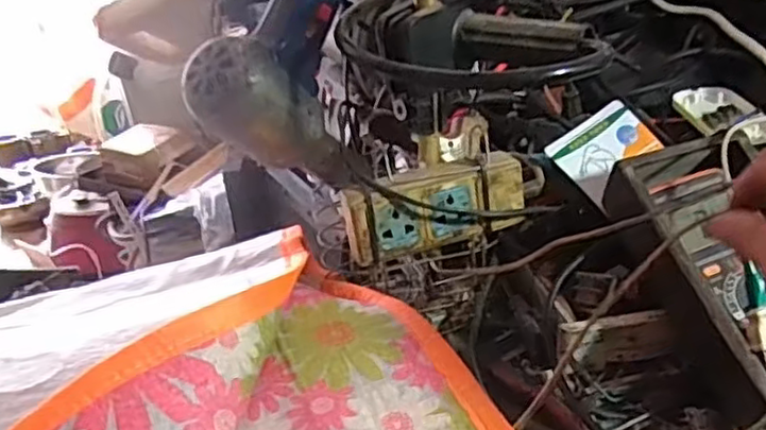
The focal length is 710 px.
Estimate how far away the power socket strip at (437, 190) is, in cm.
52.6
